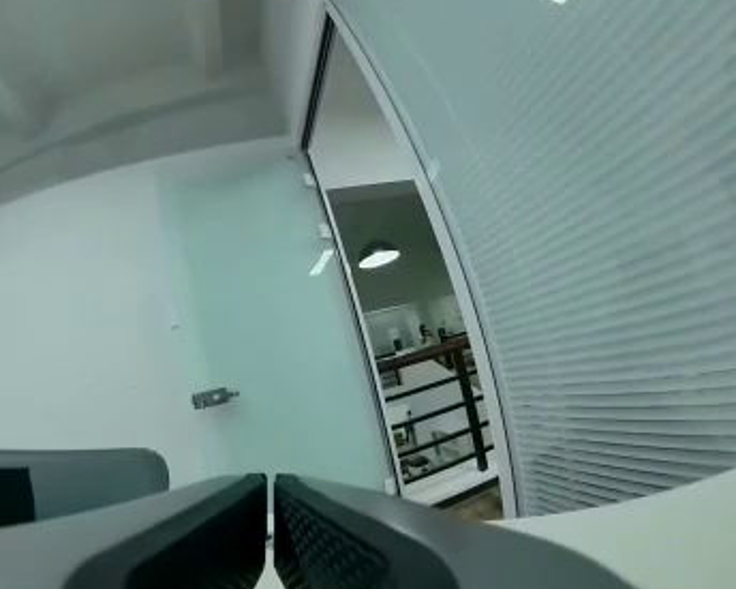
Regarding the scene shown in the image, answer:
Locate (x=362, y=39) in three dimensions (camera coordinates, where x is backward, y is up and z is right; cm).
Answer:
(-96.0, 85.5, 2.9)

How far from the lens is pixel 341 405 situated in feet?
5.031

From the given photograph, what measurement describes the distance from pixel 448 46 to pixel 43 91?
107.68 inches

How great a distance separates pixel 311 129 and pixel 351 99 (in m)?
0.879

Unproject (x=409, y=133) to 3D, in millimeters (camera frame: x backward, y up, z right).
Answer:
(-912, 459, 135)

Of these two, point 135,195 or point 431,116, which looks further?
point 135,195

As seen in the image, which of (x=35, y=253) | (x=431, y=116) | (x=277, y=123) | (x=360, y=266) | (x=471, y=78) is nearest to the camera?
(x=471, y=78)

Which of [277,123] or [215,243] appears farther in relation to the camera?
[277,123]

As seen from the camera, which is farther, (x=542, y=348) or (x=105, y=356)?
(x=105, y=356)

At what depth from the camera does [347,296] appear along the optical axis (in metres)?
1.698

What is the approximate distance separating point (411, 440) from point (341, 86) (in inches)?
100.94

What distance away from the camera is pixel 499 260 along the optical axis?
28.97 inches

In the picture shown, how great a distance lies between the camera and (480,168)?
2.365 feet

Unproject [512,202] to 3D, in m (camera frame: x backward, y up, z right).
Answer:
(-0.668, 0.188, 0.302)

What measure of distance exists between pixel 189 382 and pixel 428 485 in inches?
60.86

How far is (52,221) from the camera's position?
1.284 m

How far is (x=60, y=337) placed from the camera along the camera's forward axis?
3.809 feet

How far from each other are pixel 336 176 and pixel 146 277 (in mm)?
1386

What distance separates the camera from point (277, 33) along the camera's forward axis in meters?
1.607

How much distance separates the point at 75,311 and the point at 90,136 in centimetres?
131.2

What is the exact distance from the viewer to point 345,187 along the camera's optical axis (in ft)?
7.036

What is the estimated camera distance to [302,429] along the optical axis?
4.733 ft

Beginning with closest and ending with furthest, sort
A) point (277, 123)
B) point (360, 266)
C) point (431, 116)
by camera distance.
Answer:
1. point (431, 116)
2. point (277, 123)
3. point (360, 266)
